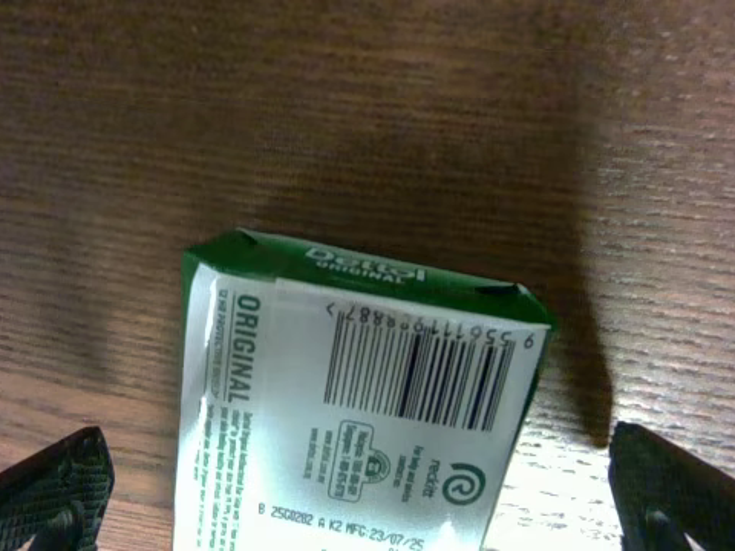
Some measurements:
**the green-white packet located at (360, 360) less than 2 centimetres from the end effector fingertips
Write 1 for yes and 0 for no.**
0

